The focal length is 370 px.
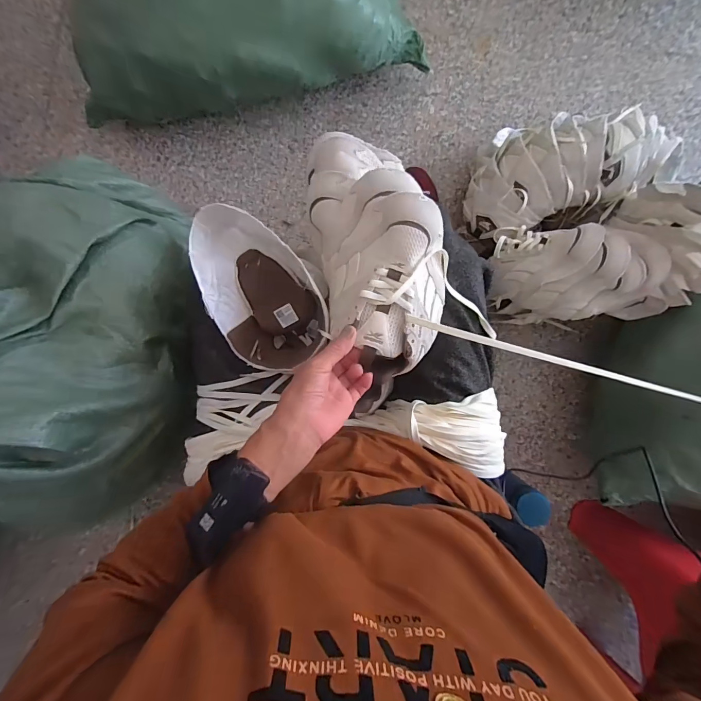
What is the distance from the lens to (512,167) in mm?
646

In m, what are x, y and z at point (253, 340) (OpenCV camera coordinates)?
(-0.133, -0.013, 0.507)

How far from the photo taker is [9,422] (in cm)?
40.2

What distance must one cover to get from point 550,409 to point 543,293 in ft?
1.18

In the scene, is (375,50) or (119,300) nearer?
(119,300)

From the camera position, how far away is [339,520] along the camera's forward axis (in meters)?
0.32

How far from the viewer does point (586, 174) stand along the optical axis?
0.61 meters

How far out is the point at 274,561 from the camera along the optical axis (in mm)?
271

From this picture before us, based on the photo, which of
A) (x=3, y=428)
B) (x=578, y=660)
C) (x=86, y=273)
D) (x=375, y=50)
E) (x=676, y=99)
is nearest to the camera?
(x=578, y=660)

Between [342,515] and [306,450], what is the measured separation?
6.8 centimetres

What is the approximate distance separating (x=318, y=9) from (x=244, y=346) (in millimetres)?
634

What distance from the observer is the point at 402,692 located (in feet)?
0.65

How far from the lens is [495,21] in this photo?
0.89 meters

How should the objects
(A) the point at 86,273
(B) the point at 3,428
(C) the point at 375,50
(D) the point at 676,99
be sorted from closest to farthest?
(B) the point at 3,428, (A) the point at 86,273, (C) the point at 375,50, (D) the point at 676,99

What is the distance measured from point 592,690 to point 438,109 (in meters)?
1.05

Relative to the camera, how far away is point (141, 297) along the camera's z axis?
53.2cm

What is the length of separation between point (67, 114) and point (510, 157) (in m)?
1.05

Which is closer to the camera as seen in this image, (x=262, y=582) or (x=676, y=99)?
(x=262, y=582)

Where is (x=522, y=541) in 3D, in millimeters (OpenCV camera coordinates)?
(200, 223, 429)

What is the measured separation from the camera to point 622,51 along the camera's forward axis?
34.87 inches

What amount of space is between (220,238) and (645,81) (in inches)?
43.24

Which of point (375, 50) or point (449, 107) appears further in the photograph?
point (449, 107)

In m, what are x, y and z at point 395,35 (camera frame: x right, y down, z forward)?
(0.091, -0.645, 0.755)
